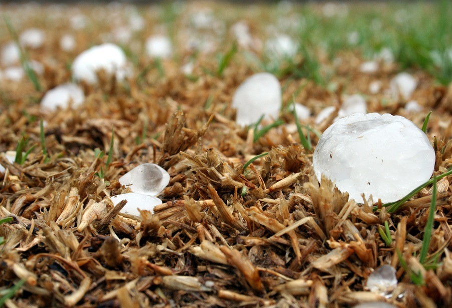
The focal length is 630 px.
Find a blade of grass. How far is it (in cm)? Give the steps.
Position in the image: (429, 224)
Edges: (422, 263), (436, 178)
Size in pixels = √((436 − 422)² + (263 − 178)²) = 86 px
Real size ≈ 2.3 cm
Depth = focal length × real size ÷ size in pixels = 630 × 2.3 ÷ 86 = 16.8 cm
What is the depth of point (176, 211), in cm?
20.2
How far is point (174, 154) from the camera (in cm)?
23.5
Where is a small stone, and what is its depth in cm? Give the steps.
Position in the image: (375, 156)
Edges: (314, 153), (434, 160)
Size in pixels = √((434 − 314)² + (160 − 153)²) = 120 px
Real size ≈ 3.6 cm
Depth = focal length × real size ÷ size in pixels = 630 × 3.6 ÷ 120 = 18.9 cm
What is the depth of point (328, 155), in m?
0.19
